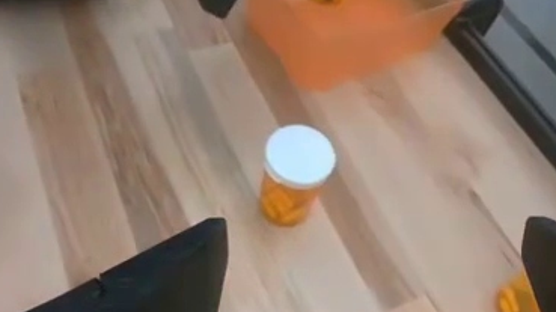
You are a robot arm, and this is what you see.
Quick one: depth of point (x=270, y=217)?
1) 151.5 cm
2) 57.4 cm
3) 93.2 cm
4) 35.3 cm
4) 35.3 cm

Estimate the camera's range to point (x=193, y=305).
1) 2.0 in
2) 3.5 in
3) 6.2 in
2) 3.5 in

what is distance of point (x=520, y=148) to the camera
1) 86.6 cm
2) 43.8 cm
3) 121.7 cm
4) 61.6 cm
2) 43.8 cm

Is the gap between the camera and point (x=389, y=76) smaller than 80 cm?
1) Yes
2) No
1) Yes

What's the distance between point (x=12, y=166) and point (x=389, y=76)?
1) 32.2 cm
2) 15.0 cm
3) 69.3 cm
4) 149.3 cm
1) 32.2 cm

